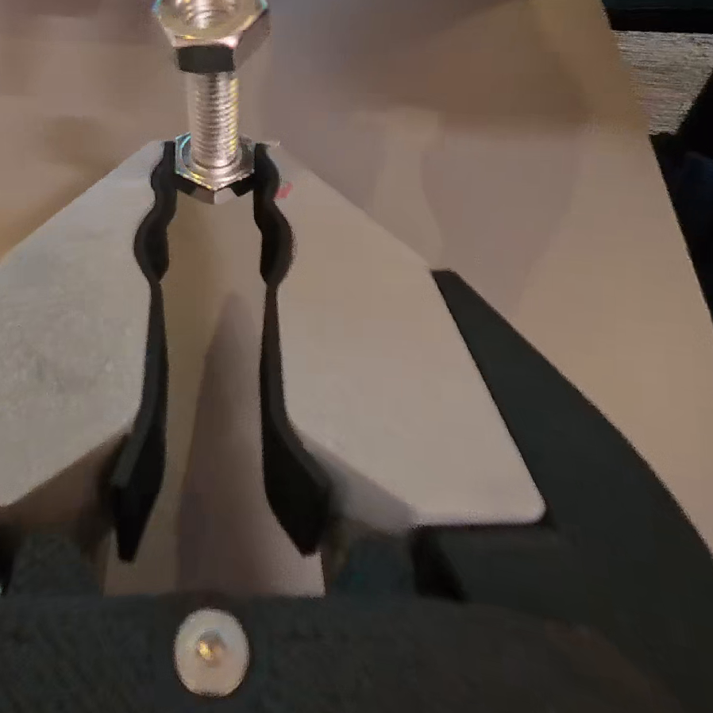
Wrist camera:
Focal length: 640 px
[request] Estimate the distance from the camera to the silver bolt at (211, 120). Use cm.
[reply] 10.7 centimeters.
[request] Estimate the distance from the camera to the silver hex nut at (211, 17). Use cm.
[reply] 8.8 centimeters.
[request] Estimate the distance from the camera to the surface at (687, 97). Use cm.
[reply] 126.5 centimeters.
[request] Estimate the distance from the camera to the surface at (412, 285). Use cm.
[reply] 9.6 centimeters.
